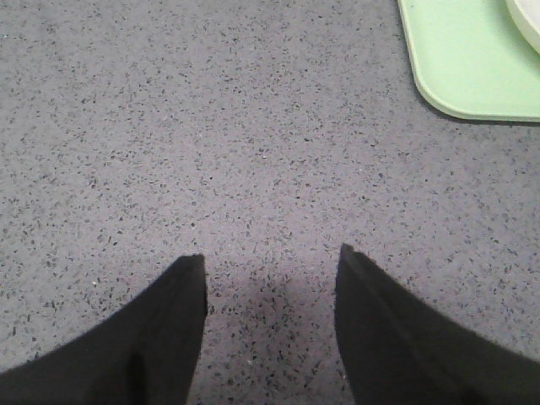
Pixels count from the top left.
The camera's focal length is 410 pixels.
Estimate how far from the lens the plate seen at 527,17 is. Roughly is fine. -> 30 centimeters
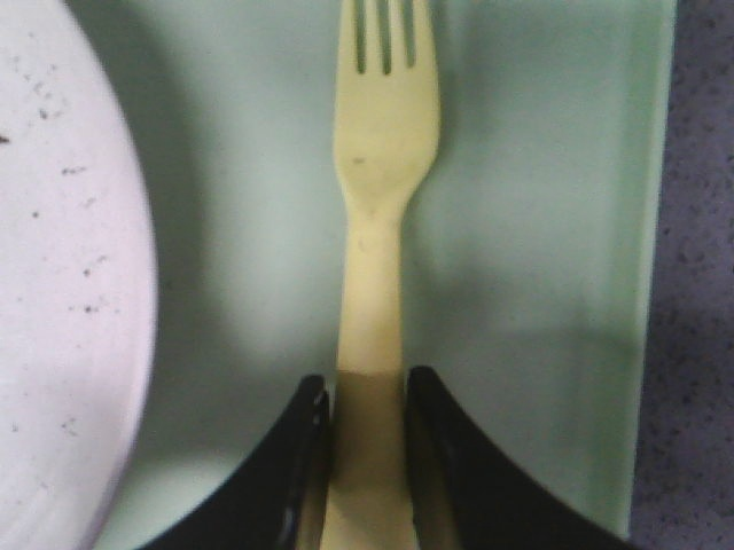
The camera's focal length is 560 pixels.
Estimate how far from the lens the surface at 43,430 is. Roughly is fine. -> 13 centimeters
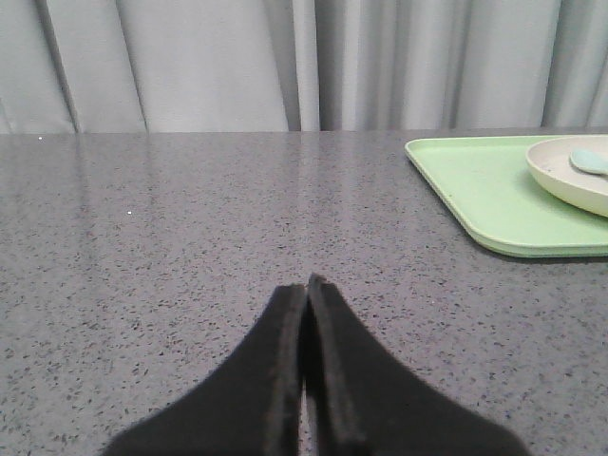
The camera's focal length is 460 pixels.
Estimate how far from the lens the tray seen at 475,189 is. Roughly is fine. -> 42 centimeters
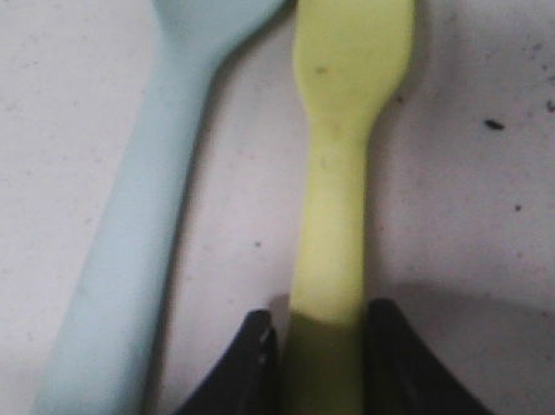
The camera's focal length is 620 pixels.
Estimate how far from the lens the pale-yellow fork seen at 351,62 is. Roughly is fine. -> 12 centimeters
